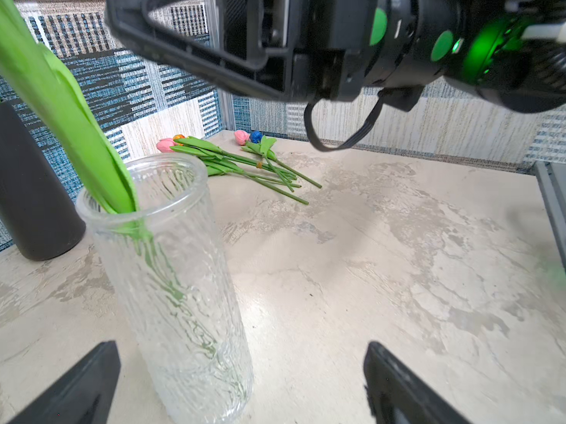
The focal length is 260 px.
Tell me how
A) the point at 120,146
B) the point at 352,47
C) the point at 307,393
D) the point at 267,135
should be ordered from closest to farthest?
1. the point at 352,47
2. the point at 307,393
3. the point at 120,146
4. the point at 267,135

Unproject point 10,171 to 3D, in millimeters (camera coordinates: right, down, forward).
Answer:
(-360, -49, 283)

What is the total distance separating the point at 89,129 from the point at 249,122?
776 mm

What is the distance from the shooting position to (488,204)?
0.46m

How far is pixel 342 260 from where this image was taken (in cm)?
36.3

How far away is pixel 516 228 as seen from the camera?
1.357ft

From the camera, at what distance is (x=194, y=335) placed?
14.9 centimetres

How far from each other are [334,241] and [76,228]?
41.6 centimetres

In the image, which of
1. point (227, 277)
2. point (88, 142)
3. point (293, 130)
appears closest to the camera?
point (88, 142)

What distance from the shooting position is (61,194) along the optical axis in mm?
355

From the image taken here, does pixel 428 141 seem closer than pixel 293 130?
Yes

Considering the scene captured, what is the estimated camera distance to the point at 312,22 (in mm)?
117

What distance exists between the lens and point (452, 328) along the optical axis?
0.958ft

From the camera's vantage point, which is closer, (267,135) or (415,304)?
(415,304)

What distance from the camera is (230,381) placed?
0.19 metres

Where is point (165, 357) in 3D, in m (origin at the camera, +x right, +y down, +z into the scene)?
(-0.073, 0.084, 0.150)

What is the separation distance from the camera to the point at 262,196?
490 mm

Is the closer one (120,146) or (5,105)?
(5,105)

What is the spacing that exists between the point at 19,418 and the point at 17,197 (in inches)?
15.61

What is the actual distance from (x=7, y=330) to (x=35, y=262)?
0.12 meters

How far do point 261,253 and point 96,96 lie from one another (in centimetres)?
47.4

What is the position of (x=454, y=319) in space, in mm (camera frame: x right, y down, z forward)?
(170, 102, 299)

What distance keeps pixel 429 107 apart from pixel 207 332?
621mm
